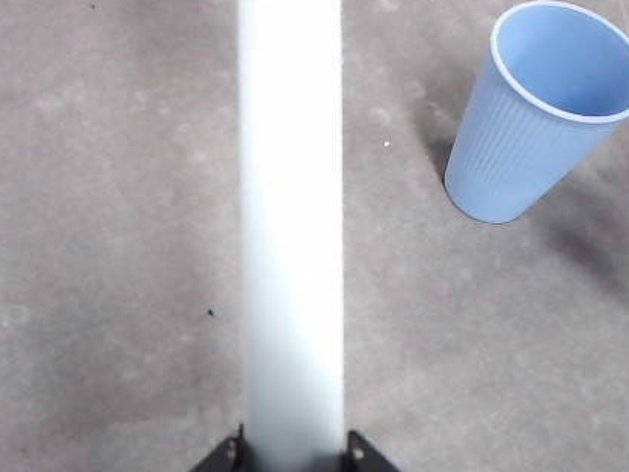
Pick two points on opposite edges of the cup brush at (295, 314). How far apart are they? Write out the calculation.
Actual size ~ 1.7 cm
Endpoints: (242, 315), (343, 314)
Size in pixels = sqrt((343 - 242)**2 + (315 - 314)**2) = 101 px
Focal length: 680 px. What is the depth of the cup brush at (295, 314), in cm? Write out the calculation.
Distance = focal length * actual size / size in pixels = 680 * 1.7 / 101 = 11.4 cm
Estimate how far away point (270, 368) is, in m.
0.116
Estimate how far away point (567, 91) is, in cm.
38.1
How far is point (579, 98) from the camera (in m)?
0.377
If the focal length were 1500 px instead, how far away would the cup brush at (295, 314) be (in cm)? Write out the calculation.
Distance = focal length * actual size / size in pixels = 1500 * 1.7 / 101 = 25.2 cm
